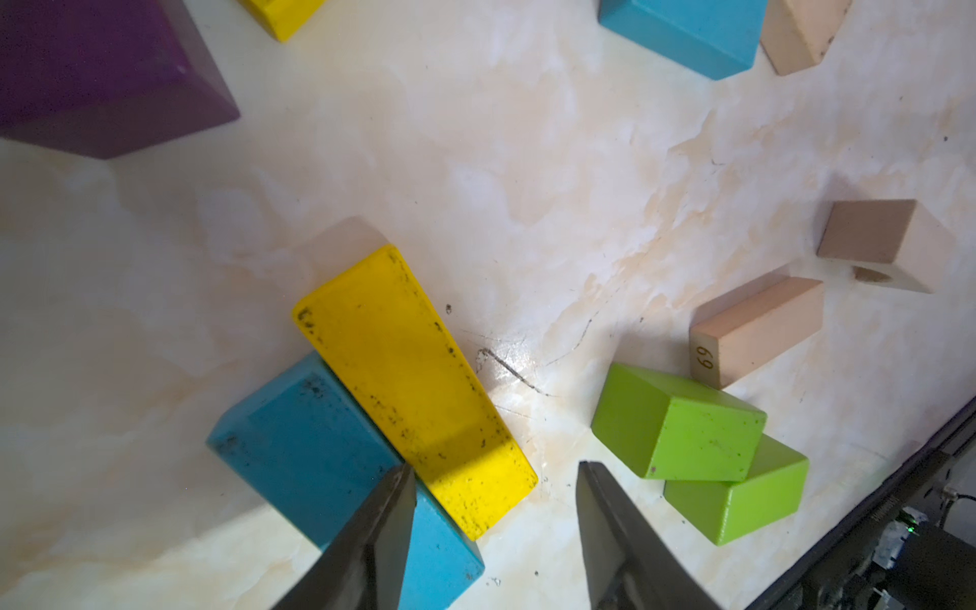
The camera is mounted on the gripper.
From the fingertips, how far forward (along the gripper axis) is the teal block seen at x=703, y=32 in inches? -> 2.8 inches.
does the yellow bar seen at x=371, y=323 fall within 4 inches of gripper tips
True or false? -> True.
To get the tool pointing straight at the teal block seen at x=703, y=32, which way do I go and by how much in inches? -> Right by 2.7 inches; up by 4.3 inches.
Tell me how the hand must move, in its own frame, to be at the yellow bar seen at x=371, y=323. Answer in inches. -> Left by 1.2 inches; up by 1.6 inches; forward by 0.5 inches.
